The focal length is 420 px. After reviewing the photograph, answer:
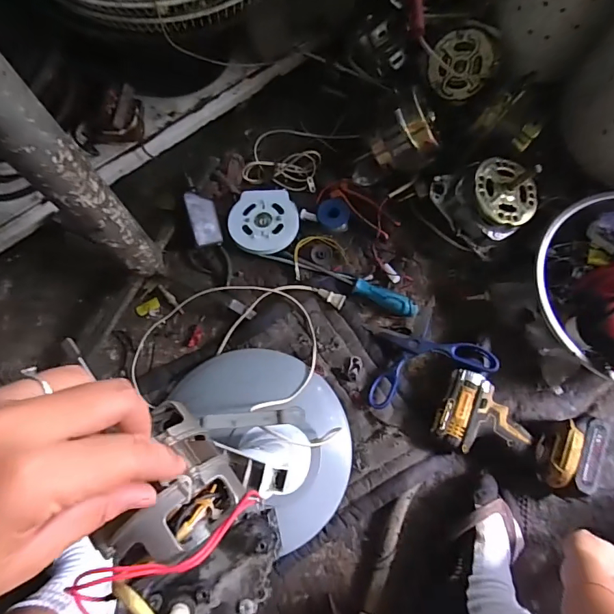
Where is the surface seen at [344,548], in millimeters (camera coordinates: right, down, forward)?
(55, 351, 617)

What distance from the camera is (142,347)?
697mm

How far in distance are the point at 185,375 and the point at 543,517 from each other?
1.921ft

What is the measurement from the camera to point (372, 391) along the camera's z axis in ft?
2.165

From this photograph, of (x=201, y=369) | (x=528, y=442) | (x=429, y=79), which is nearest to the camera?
(x=528, y=442)

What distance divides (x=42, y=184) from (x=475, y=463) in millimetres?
658

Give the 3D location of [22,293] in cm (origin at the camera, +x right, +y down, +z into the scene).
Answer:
(-49.3, -2.3, 73.3)

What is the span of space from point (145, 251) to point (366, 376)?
0.384 m

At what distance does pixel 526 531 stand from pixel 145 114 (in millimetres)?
903

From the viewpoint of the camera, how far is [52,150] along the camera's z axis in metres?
0.398

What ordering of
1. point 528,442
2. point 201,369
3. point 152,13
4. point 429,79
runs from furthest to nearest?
1. point 429,79
2. point 201,369
3. point 528,442
4. point 152,13

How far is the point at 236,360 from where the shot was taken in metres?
0.681

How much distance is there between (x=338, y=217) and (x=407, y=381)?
0.987ft

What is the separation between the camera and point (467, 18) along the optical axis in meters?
0.704

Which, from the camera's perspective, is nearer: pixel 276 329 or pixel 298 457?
pixel 298 457

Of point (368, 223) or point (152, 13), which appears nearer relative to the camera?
point (152, 13)

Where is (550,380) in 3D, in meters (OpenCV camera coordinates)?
(0.389, 0.117, 0.676)

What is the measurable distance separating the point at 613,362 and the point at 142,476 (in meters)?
0.642

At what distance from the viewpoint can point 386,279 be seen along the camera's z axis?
2.380 feet

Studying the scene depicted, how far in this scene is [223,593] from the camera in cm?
21.5

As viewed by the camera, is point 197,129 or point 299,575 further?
point 197,129

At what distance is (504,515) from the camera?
583 millimetres

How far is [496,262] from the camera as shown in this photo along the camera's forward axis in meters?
0.704
